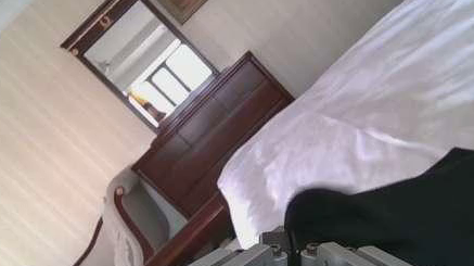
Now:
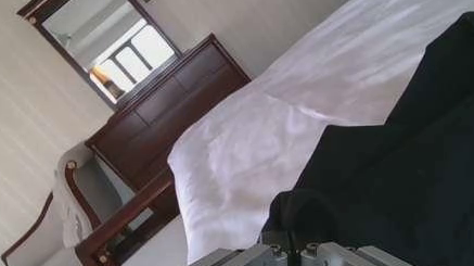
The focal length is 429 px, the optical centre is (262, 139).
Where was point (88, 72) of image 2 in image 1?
[127, 95]
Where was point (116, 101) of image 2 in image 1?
[158, 124]
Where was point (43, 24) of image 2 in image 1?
[85, 54]
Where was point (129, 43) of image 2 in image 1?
[164, 65]
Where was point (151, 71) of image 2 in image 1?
[189, 91]
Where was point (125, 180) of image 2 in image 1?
[172, 203]
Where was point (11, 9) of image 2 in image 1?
[54, 42]
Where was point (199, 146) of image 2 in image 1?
[253, 171]
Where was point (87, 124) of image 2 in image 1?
[131, 149]
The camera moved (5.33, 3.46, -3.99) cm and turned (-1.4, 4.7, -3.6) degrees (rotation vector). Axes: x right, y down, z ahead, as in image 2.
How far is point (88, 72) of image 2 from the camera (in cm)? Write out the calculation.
Same point in image 1: (127, 95)
Lens distortion: small
Without the rotation = (127, 95) rotated by (1.4, -4.7, 3.6) degrees = (90, 73)
Shift in x = 90 - 88 = 2 px, too small to triangulate
Depth by eye ≈ 319.5 cm
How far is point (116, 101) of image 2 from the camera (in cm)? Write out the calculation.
Same point in image 1: (158, 124)
Lens distortion: small
Without the rotation = (158, 124) rotated by (1.4, -4.7, 3.6) degrees = (121, 105)
Shift in x = 121 - 116 = 5 px, too small to triangulate
Depth by eye ≈ 326.0 cm
